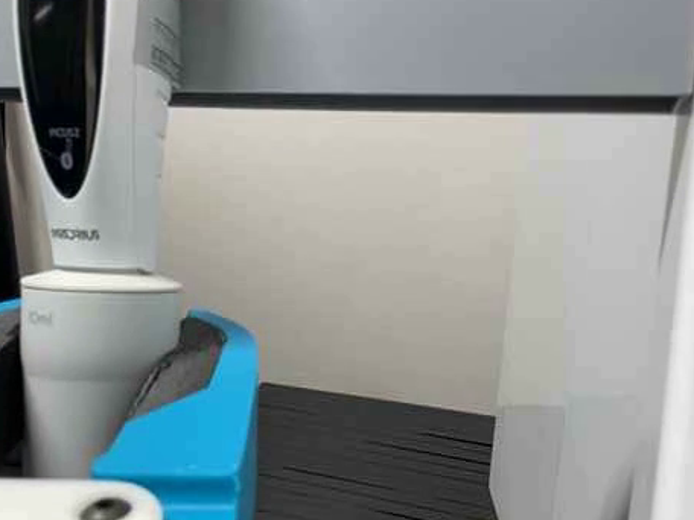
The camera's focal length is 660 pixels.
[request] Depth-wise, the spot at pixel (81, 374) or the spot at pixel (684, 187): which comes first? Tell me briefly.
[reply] That's the spot at pixel (81, 374).
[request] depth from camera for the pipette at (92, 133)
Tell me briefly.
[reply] About 4.2 in.
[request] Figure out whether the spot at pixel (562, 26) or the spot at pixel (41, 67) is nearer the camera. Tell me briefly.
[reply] The spot at pixel (41, 67), it seems.
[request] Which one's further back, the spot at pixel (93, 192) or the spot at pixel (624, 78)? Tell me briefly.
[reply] The spot at pixel (624, 78).
